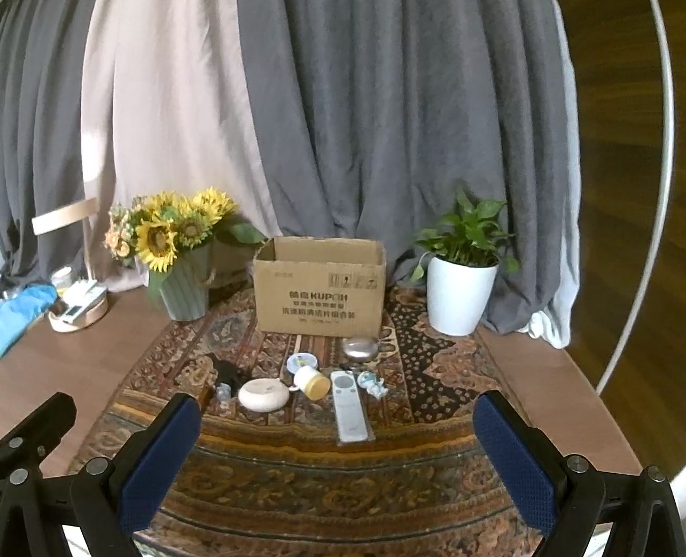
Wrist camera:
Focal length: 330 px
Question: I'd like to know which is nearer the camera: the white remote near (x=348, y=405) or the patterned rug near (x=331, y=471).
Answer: patterned rug

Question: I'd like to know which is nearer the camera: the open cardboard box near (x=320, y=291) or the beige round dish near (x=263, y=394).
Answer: beige round dish

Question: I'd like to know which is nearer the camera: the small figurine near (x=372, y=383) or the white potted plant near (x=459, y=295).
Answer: small figurine

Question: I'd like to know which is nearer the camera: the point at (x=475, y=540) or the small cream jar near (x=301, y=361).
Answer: point at (x=475, y=540)

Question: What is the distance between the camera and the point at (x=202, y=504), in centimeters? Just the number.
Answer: 27.8

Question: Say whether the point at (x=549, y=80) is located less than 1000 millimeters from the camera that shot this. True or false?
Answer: True.

